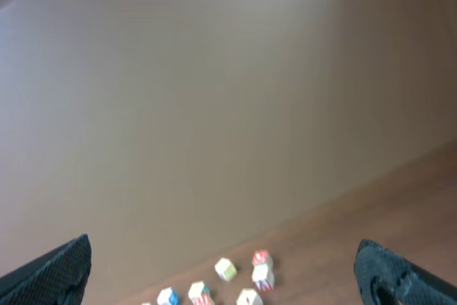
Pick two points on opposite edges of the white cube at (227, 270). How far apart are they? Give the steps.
Actual span ≈ 4.5 cm
Edge pixels: (218, 262), (233, 276)
Span in pixels = √((233 − 218)² + (276 − 262)²) = 21 px
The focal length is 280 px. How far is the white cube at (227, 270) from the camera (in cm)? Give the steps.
Depth = focal length × actual span ÷ span in pixels = 280 × 4.5 ÷ 21 = 60.0 cm
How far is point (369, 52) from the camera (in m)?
0.59
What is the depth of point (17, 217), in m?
0.70
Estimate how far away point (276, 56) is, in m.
0.59
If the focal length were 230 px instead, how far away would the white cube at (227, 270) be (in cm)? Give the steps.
Depth = focal length × actual span ÷ span in pixels = 230 × 4.5 ÷ 21 = 49.3 cm
